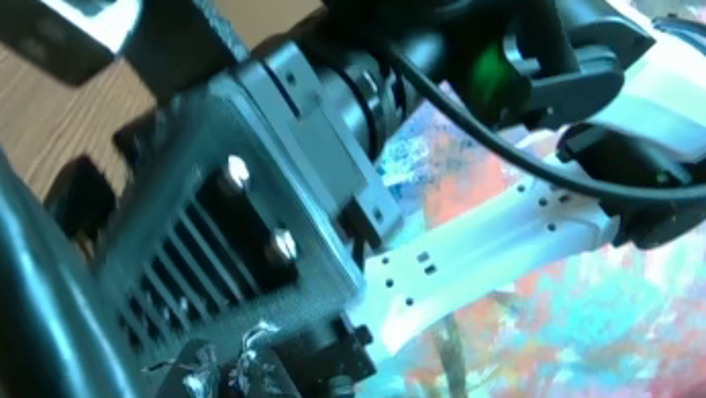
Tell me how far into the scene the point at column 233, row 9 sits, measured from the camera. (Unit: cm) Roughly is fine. Looks like 93 cm.
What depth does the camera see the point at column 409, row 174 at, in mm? Its depth is about 1135 mm.
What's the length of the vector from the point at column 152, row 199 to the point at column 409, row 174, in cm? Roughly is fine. Approximately 100 cm.
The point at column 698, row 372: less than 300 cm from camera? yes
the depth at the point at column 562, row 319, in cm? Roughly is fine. The point at column 562, row 319 sits about 134 cm away.
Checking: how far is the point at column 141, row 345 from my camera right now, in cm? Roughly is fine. That's 15 cm.
